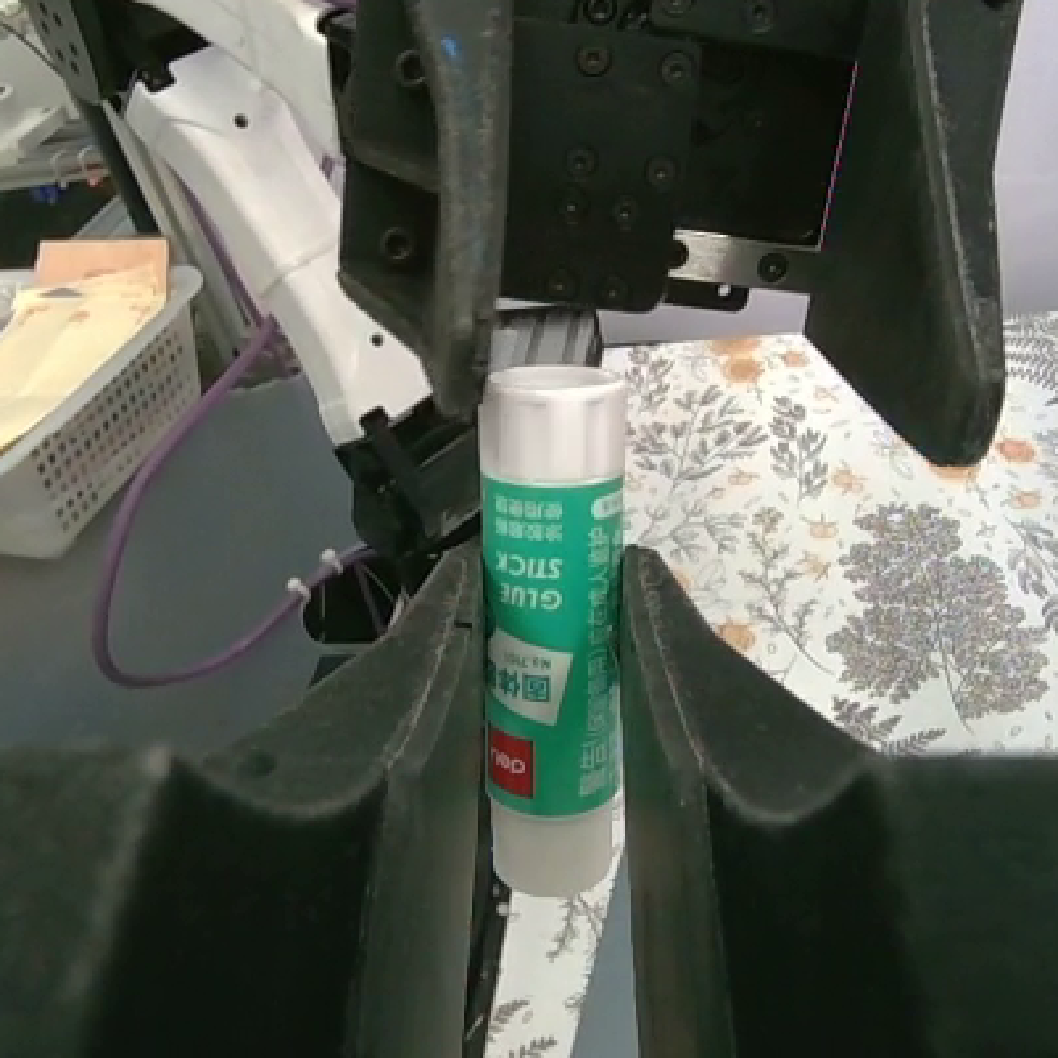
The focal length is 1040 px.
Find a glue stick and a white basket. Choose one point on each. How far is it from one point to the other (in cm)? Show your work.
Glue stick: at (552, 423), depth ≈ 12.8 cm
White basket: at (19, 505), depth ≈ 66.8 cm
Offset in the image plane ≈ 35.7 cm
Depth offset = 66.8 - 12.8 = 54.0 cm
Straight-line distance = √(offset in the image plane² + depth offset²) = √(35.7² + 54.0²) = 64.7 cm
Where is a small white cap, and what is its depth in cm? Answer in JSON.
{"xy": [552, 858], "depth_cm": 14.4}
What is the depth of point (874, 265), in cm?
16.0
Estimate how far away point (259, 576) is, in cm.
66.7
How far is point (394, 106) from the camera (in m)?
0.17
